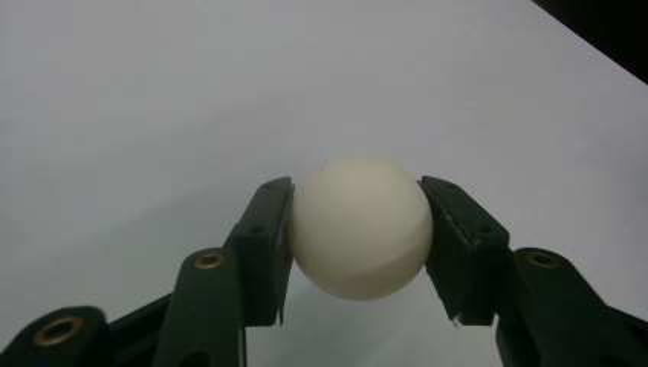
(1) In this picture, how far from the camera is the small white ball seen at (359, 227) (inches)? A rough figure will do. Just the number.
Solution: 3
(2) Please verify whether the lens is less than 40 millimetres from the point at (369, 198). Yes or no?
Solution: No
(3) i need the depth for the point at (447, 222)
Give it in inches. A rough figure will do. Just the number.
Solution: 3
